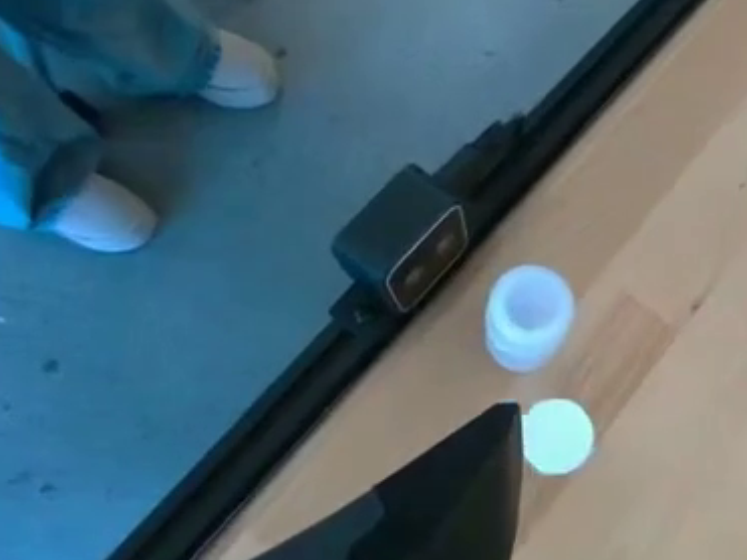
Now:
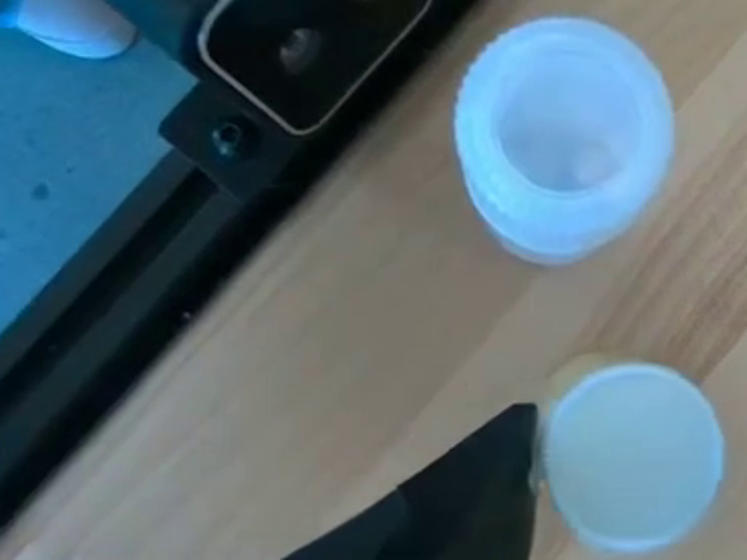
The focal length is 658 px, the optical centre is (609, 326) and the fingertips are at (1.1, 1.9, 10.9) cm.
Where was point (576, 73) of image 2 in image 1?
[532, 288]
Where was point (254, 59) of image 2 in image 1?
[400, 281]
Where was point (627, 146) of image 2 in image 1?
[554, 313]
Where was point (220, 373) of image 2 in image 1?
[348, 434]
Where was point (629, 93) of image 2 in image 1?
[555, 292]
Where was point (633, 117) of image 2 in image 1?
[557, 300]
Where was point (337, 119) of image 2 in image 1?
[417, 305]
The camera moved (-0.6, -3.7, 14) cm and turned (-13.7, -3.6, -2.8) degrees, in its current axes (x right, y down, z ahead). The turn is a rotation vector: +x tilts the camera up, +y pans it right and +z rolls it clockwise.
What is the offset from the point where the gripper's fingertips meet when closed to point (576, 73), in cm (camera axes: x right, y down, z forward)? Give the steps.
Same point in image 1: (532, 288)
Lens distortion: too large to triangulate
Estimated depth ≈ 9.0 cm
Right of the camera = (x − centre x) × depth / focal length = (576 − 609) × 9.0 / 658 = -0.5 cm
Down from the camera = (y − centre y) × depth / focal length = (73 − 326) × 9.0 / 658 = -3.5 cm
Offset = (right, down, depth) − fingertips = (-0.5, -3.5, 9.0) − (1.1, 1.9, 10.9) = (-1.6, -5.4, -1.9) cm
Between the fingers? no
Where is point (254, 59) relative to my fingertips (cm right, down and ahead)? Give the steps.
Same point in image 1: (400, 281)
Lens distortion: small
Without the rotation = (400, 281) rotated by (13.7, 3.6, 2.8) degrees = (442, 110)
Shift in x = 442 − 254 = 188 px
Pixels from centre = 442 − 609 = -167 px
Depth = (focal length × move right − pixels from centre × move ahead) / shift = (658 × (-0.6) − (-167) × 14) / 188 = (-394.8 − (-2338)) / 188 = 1943.2 / 188 = 10.3 cm
Right of the camera = (x − centre x) × depth / focal length = (254 − 609) × 10.3 / 658 = -5.6 cm
Down from the camera = (y − centre y) × depth / focal length = (59 − 326) × 10.3 / 658 = -4.2 cm
Offset = (right, down, depth) − fingertips = (-5.6, -4.2, 10.3) − (1.1, 1.9, 10.9) = (-6.7, -6.1, -0.6) cm
Between the fingers? no
